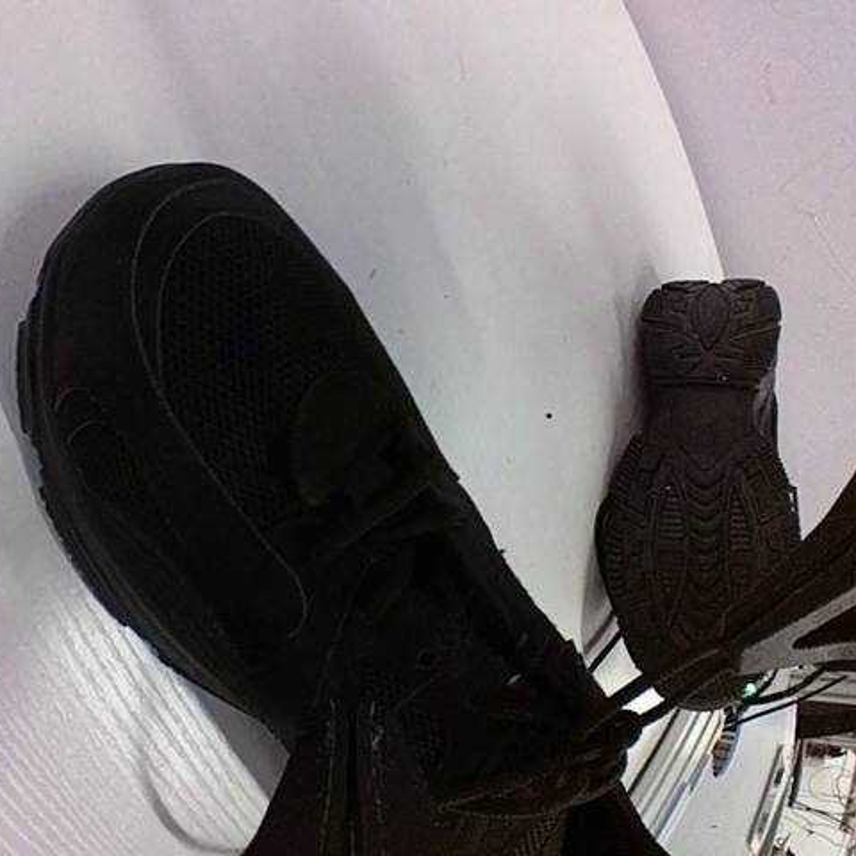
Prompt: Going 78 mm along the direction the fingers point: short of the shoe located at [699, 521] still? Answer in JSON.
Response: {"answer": true}

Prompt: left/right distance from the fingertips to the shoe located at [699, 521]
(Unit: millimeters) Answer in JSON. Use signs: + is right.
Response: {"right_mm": 180}

